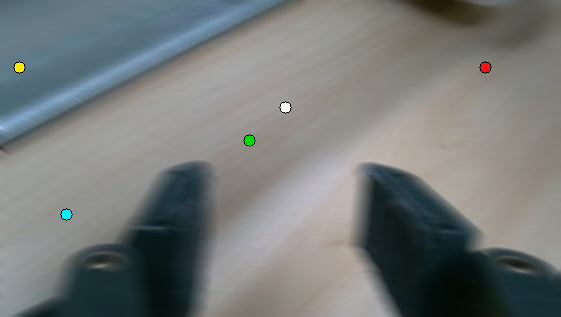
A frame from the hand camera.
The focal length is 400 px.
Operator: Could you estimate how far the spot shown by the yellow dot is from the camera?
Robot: The camera is 16.6 cm from the spot shown by the yellow dot.
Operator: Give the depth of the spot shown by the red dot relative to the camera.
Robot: I'd say 23.1 cm.
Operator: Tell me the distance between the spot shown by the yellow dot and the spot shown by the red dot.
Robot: roughly 23.9 cm
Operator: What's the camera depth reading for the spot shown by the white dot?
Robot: The spot shown by the white dot sits about 18.6 cm away.
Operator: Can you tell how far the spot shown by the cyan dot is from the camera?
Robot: Its depth is about 13.7 cm.
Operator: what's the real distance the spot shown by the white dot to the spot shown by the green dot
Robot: I'd say 2.7 cm.
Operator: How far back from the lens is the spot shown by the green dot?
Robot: I'd say 17.2 cm.
